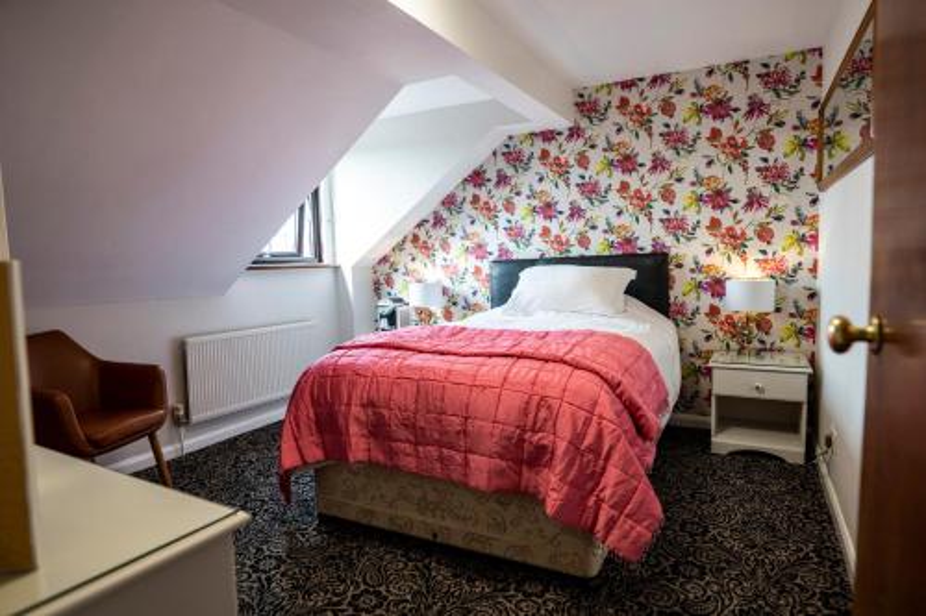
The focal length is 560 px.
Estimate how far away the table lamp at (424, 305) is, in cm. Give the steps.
Edges: (426, 281), (426, 324)
True size ≈ 33.5 cm
Apparent size = 324 − 281 = 43 px
Distance = focal length × true size / apparent size = 560 × 33.5 / 43 = 436.3 cm
